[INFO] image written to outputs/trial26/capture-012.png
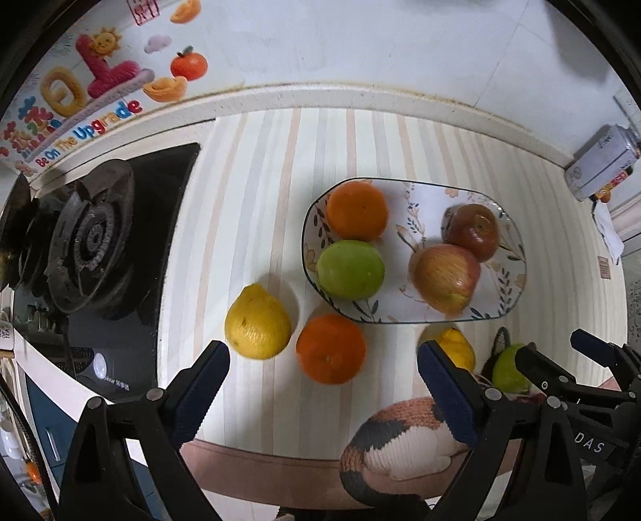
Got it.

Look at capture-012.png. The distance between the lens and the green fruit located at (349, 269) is 20.2cm.
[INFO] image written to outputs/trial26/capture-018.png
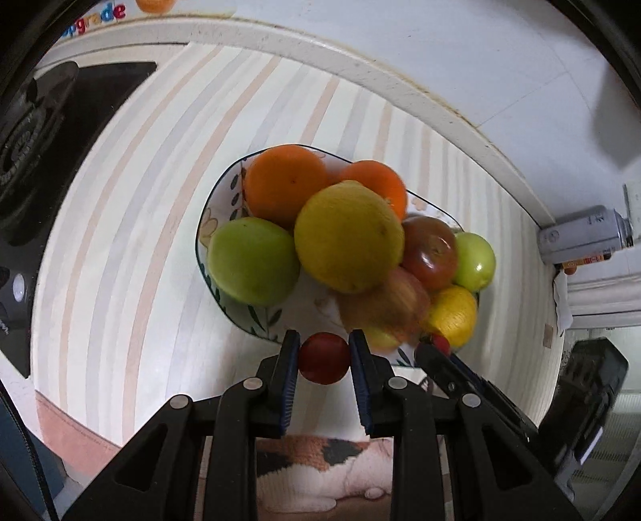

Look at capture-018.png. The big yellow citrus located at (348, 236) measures 5.7cm across.
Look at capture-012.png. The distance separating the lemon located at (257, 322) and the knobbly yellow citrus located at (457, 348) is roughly 17.8cm.
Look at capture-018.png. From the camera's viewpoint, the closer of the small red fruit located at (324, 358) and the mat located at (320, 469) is the small red fruit.
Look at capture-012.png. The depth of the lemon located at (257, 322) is 19.3cm.
